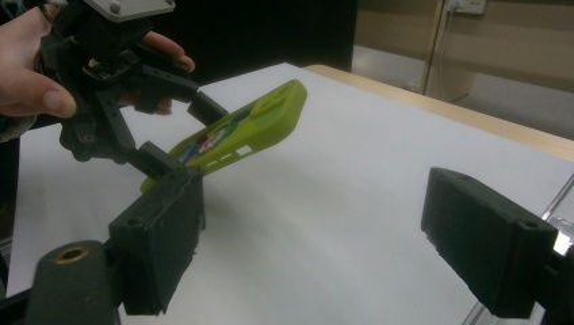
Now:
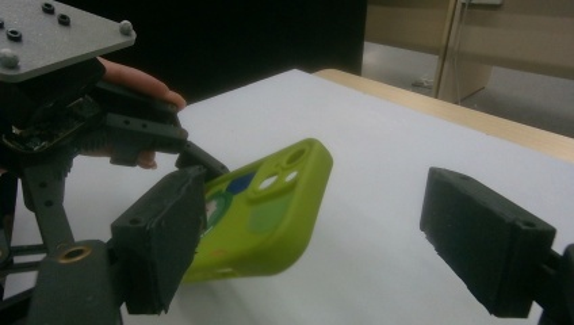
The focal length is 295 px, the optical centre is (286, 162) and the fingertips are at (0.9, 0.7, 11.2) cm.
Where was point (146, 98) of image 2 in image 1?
[168, 57]
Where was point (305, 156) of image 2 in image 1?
[289, 88]
